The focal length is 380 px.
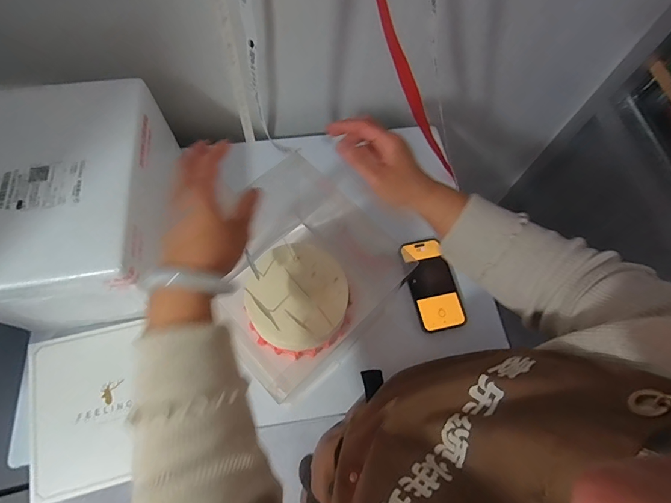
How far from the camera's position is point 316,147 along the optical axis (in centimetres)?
66.8

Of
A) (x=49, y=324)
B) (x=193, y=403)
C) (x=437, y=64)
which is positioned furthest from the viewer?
(x=437, y=64)

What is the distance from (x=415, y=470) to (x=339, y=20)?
0.65m

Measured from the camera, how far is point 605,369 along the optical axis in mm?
295

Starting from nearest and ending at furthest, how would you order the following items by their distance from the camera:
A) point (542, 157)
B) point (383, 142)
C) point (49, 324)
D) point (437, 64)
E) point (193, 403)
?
point (193, 403) < point (383, 142) < point (49, 324) < point (437, 64) < point (542, 157)

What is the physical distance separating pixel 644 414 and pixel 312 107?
0.70m

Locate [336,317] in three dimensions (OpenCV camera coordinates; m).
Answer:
(0.001, 0.091, 0.543)

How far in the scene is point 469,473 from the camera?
299mm

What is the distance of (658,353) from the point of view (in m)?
0.27

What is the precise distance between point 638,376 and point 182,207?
0.37 meters

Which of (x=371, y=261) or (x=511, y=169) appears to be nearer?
(x=371, y=261)

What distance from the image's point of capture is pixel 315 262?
0.57 meters

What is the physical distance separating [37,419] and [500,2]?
956 mm

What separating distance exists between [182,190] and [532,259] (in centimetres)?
36.6

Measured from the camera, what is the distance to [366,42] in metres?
0.66

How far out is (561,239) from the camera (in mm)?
435

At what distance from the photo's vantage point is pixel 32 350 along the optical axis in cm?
56.3

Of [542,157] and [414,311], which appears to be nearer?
[414,311]

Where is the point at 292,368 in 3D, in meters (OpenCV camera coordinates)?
(-0.067, 0.179, 0.600)

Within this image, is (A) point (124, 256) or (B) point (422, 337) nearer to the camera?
(A) point (124, 256)

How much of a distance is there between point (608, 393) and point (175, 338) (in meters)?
0.31

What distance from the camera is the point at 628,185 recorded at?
750 millimetres

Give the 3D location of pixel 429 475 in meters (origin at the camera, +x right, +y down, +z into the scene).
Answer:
(0.073, 0.173, 0.308)
